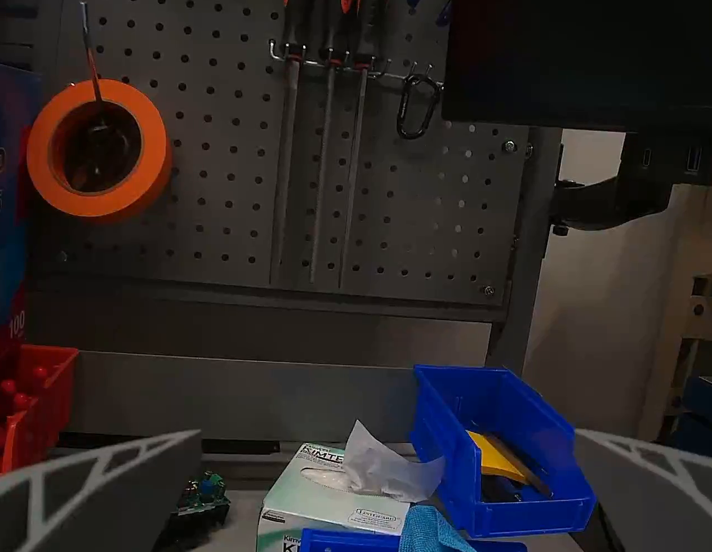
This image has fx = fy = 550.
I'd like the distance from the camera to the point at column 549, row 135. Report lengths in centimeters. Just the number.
54.3
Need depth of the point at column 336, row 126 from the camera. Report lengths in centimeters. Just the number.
50.6
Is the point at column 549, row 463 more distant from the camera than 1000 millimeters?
Nope
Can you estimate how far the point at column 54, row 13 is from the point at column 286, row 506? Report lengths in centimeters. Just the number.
47.1
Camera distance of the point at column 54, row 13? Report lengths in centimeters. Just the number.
46.0
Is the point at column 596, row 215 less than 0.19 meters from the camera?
Nope
